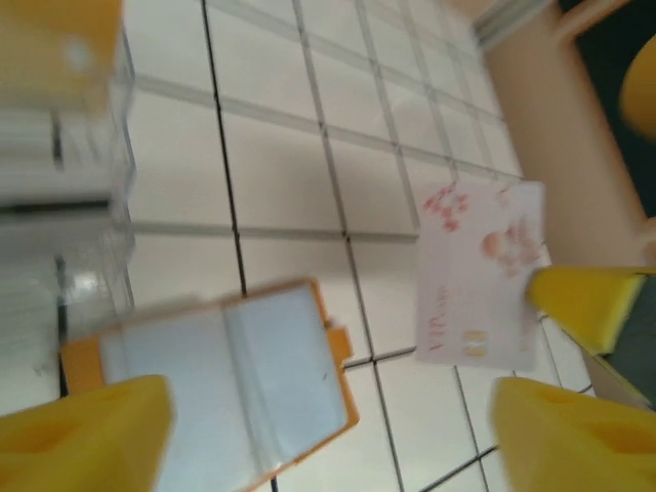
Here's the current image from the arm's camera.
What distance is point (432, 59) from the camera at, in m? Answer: 0.539 m
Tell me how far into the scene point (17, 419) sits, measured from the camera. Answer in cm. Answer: 7.1 cm
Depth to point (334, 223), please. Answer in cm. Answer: 32.7 cm
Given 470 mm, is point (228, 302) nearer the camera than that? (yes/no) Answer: yes
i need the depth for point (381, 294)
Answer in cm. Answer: 33.5 cm
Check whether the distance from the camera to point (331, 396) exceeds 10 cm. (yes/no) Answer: yes
